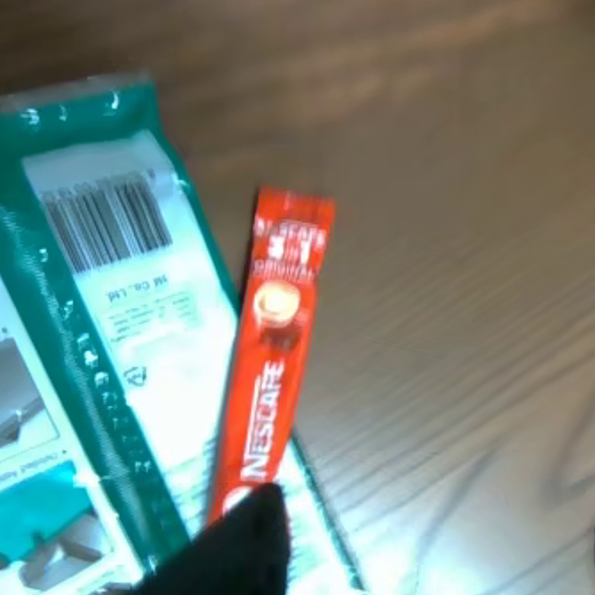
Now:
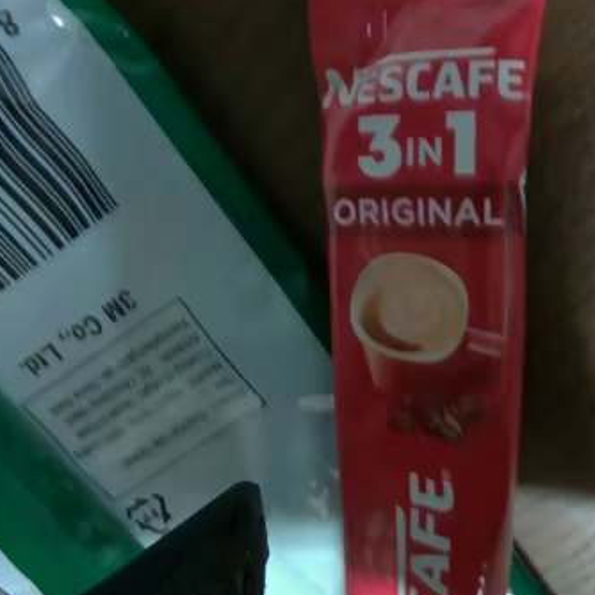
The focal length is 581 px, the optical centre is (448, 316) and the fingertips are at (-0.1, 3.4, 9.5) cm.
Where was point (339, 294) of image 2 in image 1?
[250, 292]
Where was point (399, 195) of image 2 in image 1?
[281, 262]
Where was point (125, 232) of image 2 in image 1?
[173, 253]
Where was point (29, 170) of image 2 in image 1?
[143, 223]
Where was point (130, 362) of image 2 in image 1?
[156, 303]
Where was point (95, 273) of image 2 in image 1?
[155, 265]
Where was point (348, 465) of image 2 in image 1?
[240, 357]
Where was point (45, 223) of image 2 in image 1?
[140, 243]
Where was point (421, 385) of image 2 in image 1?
[275, 330]
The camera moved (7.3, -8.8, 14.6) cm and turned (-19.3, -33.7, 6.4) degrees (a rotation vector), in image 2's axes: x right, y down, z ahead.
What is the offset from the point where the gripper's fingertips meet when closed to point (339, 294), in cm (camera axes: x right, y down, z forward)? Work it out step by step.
Match in image 1: (250, 292)
Lens distortion: small
With the camera's turn undone = (250, 292) rotated by (19.3, 33.7, -6.4) degrees = (590, 87)
Shift in x = 590 - 339 = 251 px
Pixels from centre = 590 - 448 = 142 px
Depth = (focal length · move right - pixels from centre · move ahead) / shift = (581 · 7.3 - 142 · 14.6) / 251 = (4241.3 - 2073.2) / 251 = 2168.1 / 251 = 8.6 cm
Right of the camera = (x - centre x) · depth / focal length = (339 - 448) · 8.6 / 581 = -1.6 cm
Down from the camera = (y - centre y) · depth / focal length = (294 - 316) · 8.6 / 581 = -0.3 cm
Offset = (right, down, depth) - fingertips = (-1.6, -0.3, 8.6) - (-0.1, 3.4, 9.5) = (-1.5, -3.7, -0.9) cm
Between the fingers? no
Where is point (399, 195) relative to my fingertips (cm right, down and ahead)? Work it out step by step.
Match in image 1: (281, 262)
Lens distortion: small
With the camera's turn undone = (281, 262) rotated by (19.3, 33.7, -6.4) degrees = (619, 44)
Shift in x = 619 - 399 = 220 px
Pixels from centre = 619 - 448 = 171 px
Depth = (focal length · move right - pixels from centre · move ahead) / shift = (581 · 7.3 - 171 · 14.6) / 220 = (4241.3 - 2496.6) / 220 = 1744.7 / 220 = 7.9 cm
Right of the camera = (x - centre x) · depth / focal length = (399 - 448) · 7.9 / 581 = -0.7 cm
Down from the camera = (y - centre y) · depth / focal length = (195 - 316) · 7.9 / 581 = -1.6 cm
Offset = (right, down, depth) - fingertips = (-0.7, -1.6, 7.9) - (-0.1, 3.4, 9.5) = (-0.6, -5.0, -1.6) cm
Between the fingers? no
